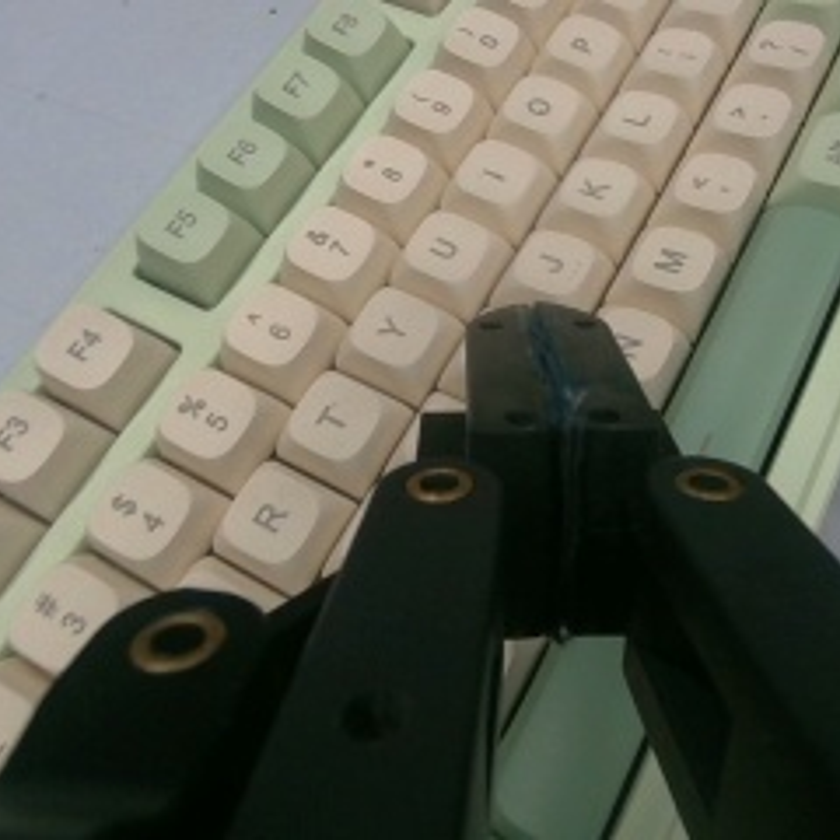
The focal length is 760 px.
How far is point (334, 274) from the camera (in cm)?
13.6
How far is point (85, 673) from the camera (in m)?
0.058
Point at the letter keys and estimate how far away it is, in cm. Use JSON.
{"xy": [432, 264], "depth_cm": 13.7}
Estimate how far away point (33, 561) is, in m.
0.124
